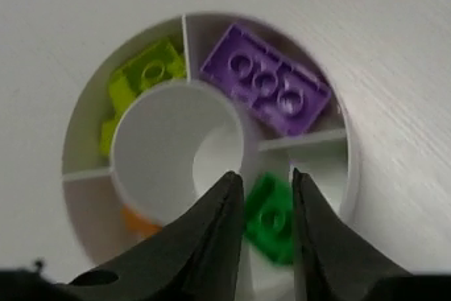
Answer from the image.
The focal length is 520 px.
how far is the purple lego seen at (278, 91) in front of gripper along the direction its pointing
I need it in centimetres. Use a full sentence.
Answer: Ignoring sideways offset, the purple lego seen at (278, 91) is ahead of the fingertips along the approach axis by 9.5 cm.
